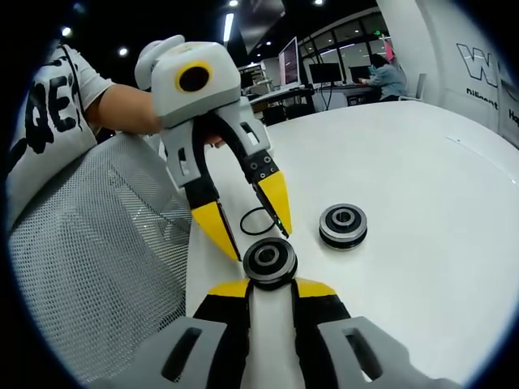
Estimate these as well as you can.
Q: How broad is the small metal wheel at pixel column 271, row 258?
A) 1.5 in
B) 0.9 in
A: A) 1.5 in
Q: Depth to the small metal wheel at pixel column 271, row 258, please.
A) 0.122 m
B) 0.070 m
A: A) 0.122 m
